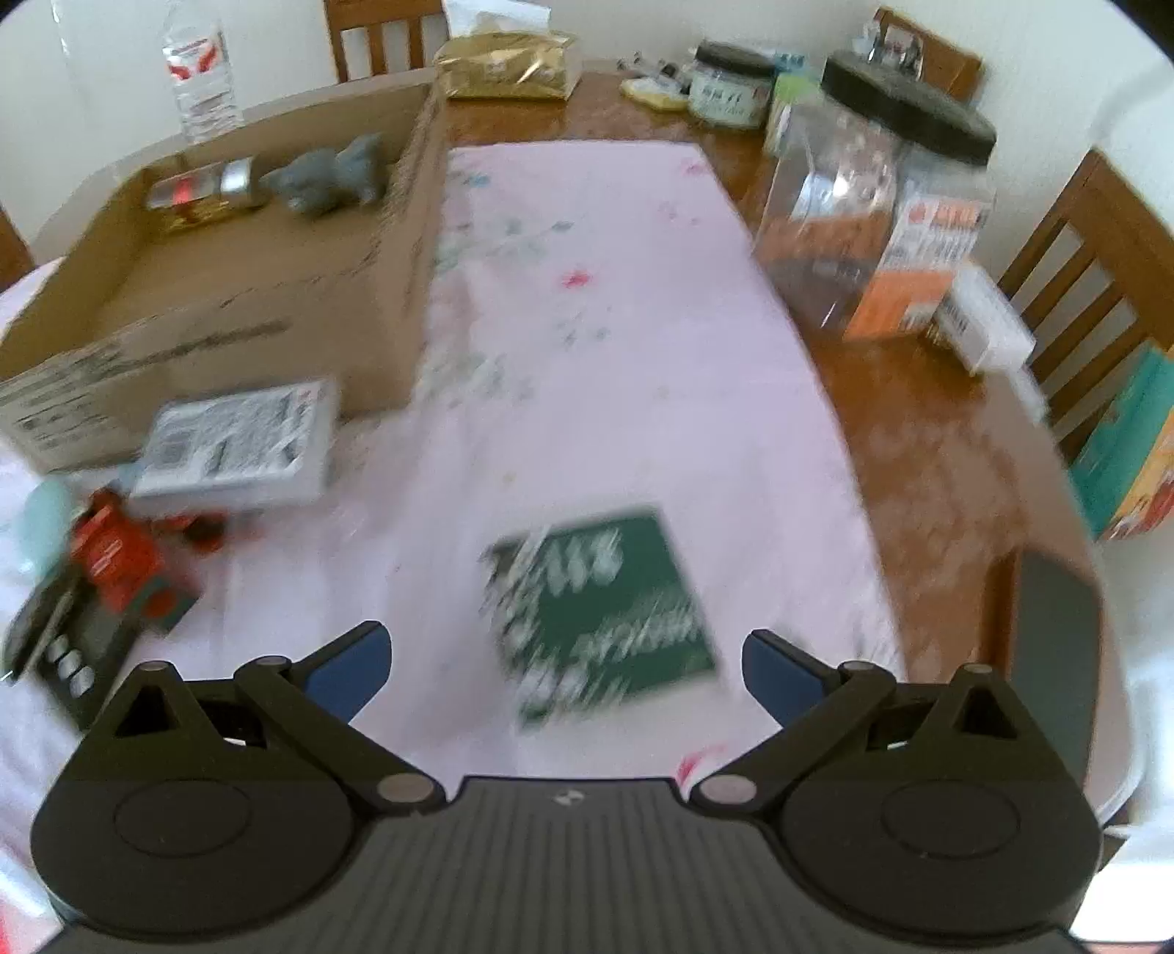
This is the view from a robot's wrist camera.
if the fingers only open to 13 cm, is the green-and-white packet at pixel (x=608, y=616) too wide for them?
no
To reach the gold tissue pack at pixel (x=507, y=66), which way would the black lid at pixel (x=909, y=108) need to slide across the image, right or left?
left
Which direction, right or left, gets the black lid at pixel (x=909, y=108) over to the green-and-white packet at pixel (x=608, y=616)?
left
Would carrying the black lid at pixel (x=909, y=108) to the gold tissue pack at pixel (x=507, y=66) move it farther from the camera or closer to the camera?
farther
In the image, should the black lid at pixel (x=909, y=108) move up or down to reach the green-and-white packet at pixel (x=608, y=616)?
down
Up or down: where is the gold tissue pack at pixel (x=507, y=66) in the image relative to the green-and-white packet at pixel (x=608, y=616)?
up
